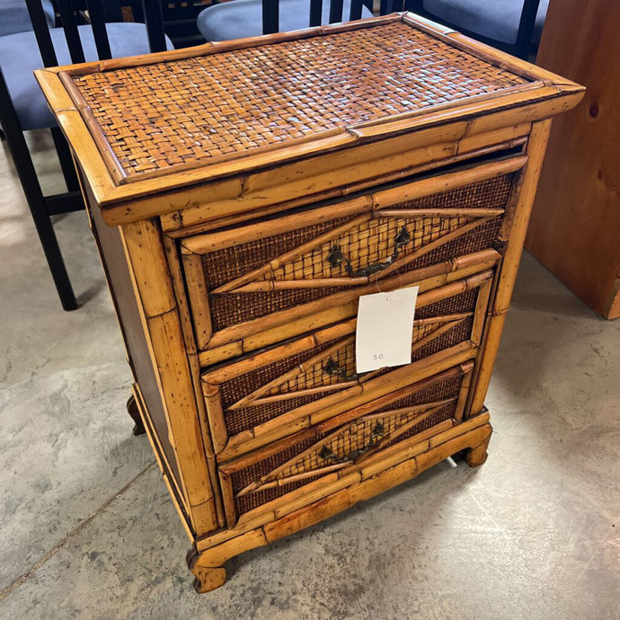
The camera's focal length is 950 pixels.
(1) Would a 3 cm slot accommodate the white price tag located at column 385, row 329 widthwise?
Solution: no
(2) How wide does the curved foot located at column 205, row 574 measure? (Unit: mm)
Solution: 56 mm
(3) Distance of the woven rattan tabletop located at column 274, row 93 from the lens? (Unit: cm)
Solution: 101.1 cm
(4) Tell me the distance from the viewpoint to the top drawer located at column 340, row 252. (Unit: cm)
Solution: 98.8 cm
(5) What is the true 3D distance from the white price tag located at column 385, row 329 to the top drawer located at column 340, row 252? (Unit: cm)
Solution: 13.1 cm
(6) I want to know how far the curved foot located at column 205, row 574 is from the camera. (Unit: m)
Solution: 1.180 m
